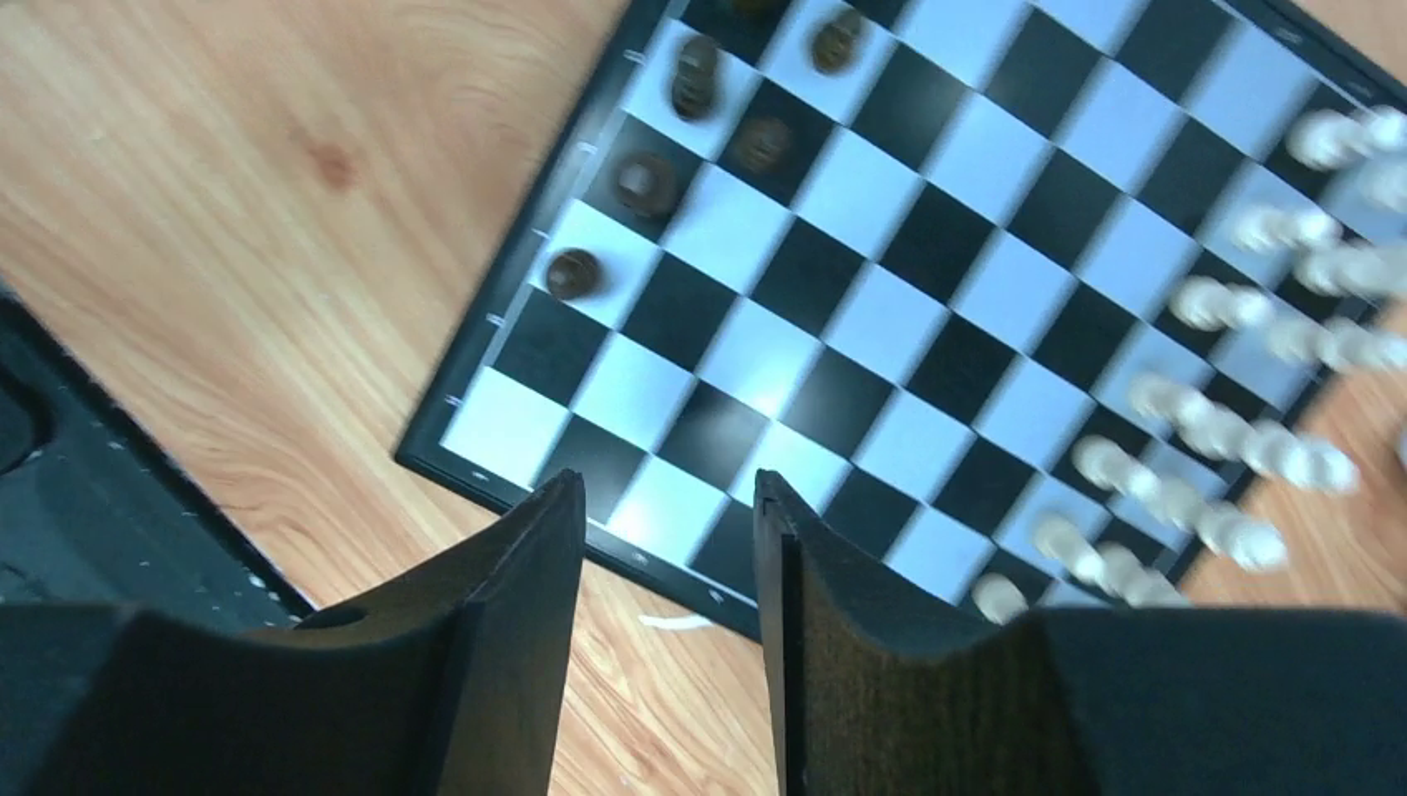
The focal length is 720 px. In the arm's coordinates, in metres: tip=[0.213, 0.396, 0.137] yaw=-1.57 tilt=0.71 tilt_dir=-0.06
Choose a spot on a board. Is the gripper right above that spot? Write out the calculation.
Board: pixel (881, 322)
Going straight down, the gripper lands at: (664, 404)
Offset right in the image ≈ 0.074 m
Offset up in the image ≈ 0.029 m
Image right, in the arm's axes = (cos(yaw), sin(yaw)) = (cos(-1.57), sin(-1.57)) = (0.001, -1.000)
Image up, in the arm's axes = (-sin(yaw), cos(yaw)) = (1.000, 0.001)
Move = offset right * image right + offset up * image up = 0.074 * (0.001, -1.000) + 0.029 * (1.000, 0.001) = (0.029, -0.074) m
Goal = tip + move = (0.213, 0.396) + (0.029, -0.074) = (0.242, 0.322) m
Length of the move = sqrt(0.029^2 + (-0.074)^2) = 0.079 m
Lined up (within 0.02 m)? 0.079 >= 0.02, so no
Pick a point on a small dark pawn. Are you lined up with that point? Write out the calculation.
Small dark pawn: pixel (837, 37)
Going straight down, the gripper lands at: (664, 404)
Offset right in the image ≈ 0.049 m
Offset up in the image ≈ 0.112 m
Image right, in the arm's axes = (cos(yaw), sin(yaw)) = (cos(-1.57), sin(-1.57)) = (0.001, -1.000)
Image up, in the arm's axes = (-sin(yaw), cos(yaw)) = (1.000, 0.001)
Move = offset right * image right + offset up * image up = 0.049 * (0.001, -1.000) + 0.112 * (1.000, 0.001) = (0.112, -0.049) m
Goal = tip + move = (0.213, 0.396) + (0.112, -0.049) = (0.325, 0.347) m
Length of the move = sqrt(0.112^2 + (-0.049)^2) = 0.122 m
Lined up (within 0.02 m)? 0.122 >= 0.02, so no
